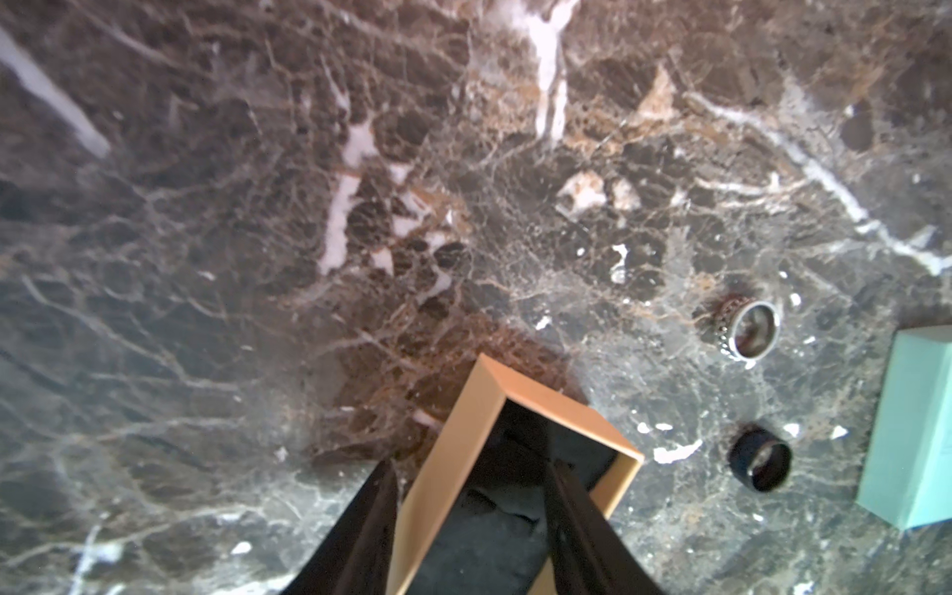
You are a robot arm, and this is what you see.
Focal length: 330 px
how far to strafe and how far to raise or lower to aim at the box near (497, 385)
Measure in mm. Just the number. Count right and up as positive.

[8, 27]

